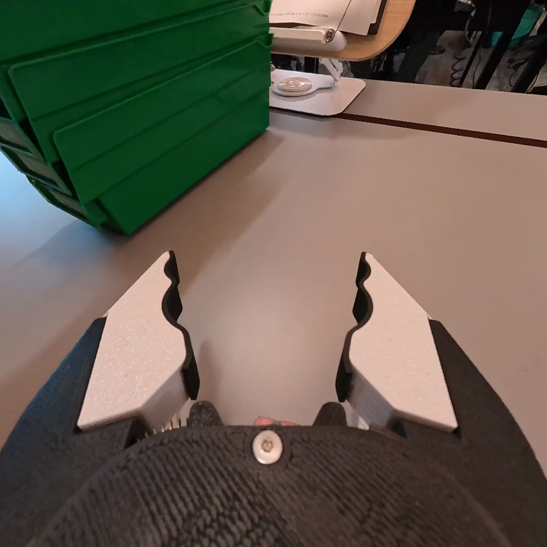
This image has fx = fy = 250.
Input: Which has the larger depth value, the spot at x=326, y=83 or the spot at x=33, y=123?
Output: The spot at x=326, y=83, it's more distant.
Input: Which has the larger depth value, the spot at x=316, y=82 or the spot at x=68, y=362?
Output: The spot at x=316, y=82, it's more distant.
Input: Which has the larger depth value, the spot at x=241, y=281 or the spot at x=356, y=71?
Output: The spot at x=356, y=71, it's more distant.
Input: Q: distance between the spot at x=316, y=82 and the spot at x=33, y=123?
Output: Somewhere around 0.471 meters.
Input: I'd like the distance from the camera to the spot at x=539, y=28.
Output: The depth is 2.382 meters.
Input: Using depth, how far is the spot at x=539, y=28 from the spot at x=356, y=71?
Output: My estimate is 2.379 meters.
